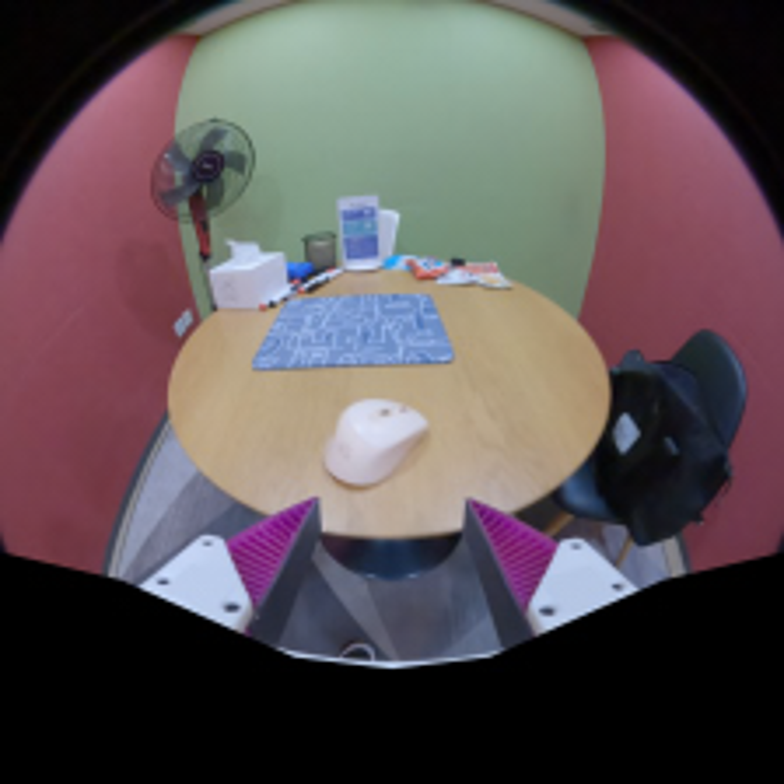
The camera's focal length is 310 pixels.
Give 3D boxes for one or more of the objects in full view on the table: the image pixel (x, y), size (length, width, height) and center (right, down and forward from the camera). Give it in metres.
white computer mouse: [369, 442]; [0.093, 0.065, 0.042]; [-0.017, 0.049, 0.292] m

